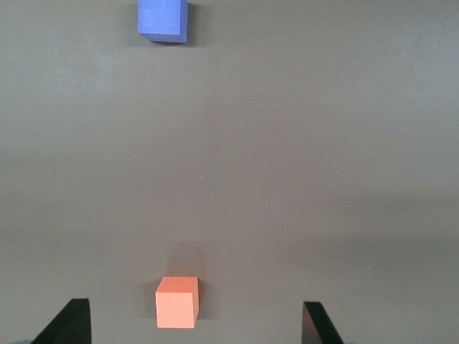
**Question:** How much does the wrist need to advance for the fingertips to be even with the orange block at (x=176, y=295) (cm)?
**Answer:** 39.9

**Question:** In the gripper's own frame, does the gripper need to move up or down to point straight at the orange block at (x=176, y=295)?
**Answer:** down

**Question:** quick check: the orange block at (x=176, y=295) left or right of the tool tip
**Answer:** left

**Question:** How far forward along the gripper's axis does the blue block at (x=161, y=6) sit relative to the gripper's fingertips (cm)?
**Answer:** 36.3

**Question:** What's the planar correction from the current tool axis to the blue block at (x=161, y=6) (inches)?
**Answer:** 2.8 left; 10.0 up

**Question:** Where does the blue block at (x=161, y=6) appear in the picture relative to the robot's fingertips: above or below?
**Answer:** above

